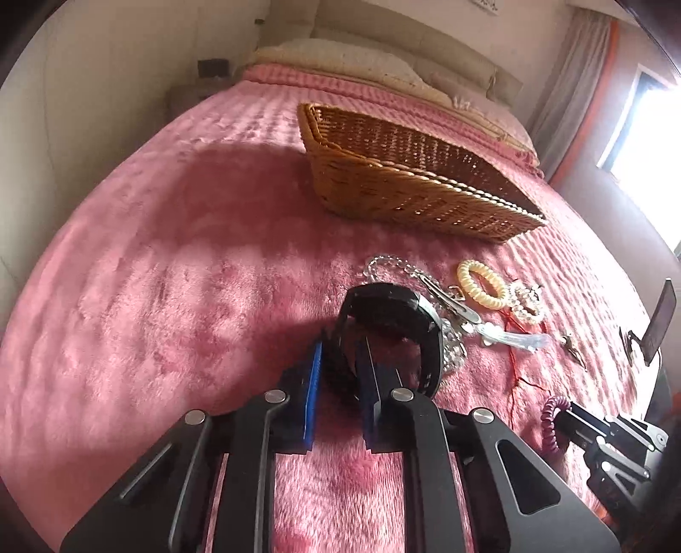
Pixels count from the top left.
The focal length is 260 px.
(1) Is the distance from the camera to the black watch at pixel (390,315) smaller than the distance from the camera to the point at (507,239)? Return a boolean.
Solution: true
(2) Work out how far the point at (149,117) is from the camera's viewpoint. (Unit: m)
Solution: 0.924 m
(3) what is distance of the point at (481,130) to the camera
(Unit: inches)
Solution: 42.0 in
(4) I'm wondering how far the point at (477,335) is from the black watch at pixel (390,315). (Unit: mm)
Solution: 85 mm
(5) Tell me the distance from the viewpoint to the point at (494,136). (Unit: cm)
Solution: 110.1 cm
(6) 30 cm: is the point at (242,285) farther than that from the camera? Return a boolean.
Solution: false
